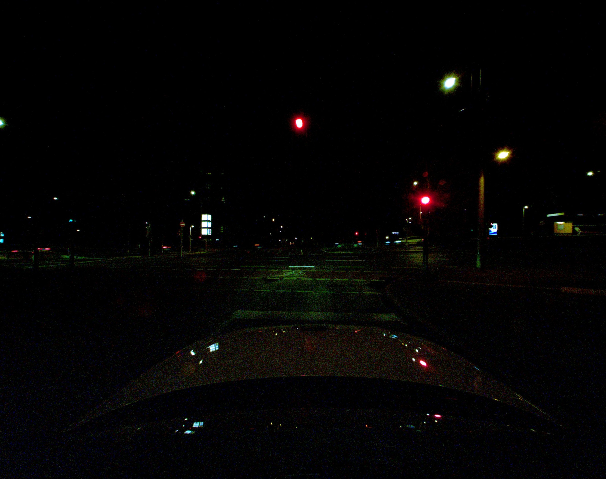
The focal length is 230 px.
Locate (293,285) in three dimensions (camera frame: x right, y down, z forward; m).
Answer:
(-0.49, 1.65, 7.95)

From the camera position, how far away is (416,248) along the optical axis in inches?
1124

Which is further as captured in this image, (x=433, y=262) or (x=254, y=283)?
(x=433, y=262)

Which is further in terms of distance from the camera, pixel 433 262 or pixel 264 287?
pixel 433 262

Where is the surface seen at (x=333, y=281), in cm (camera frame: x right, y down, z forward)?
(100, 161, 848)

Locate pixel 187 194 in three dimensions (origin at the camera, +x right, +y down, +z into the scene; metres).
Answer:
(-31.75, -11.52, 60.23)

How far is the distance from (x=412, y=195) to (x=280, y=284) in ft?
159

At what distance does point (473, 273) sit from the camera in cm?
926

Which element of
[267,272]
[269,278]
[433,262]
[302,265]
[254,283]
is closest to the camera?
[254,283]

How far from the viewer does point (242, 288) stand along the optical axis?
24.2 feet

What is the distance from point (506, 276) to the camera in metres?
8.29

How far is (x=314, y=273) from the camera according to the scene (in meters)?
10.4

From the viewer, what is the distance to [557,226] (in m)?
31.8

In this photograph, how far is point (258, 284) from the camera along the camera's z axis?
7.94 metres

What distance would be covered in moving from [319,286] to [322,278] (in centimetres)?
147

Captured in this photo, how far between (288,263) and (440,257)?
11.8m

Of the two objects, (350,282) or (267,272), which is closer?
(350,282)

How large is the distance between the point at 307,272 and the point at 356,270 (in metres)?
2.60

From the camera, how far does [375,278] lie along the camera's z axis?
9360mm

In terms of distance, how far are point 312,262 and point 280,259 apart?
305 centimetres

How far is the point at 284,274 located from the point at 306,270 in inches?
76.7

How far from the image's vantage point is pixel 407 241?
3551 cm

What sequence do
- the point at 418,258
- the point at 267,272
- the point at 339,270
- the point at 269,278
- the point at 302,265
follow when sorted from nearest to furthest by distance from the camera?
1. the point at 269,278
2. the point at 267,272
3. the point at 339,270
4. the point at 302,265
5. the point at 418,258
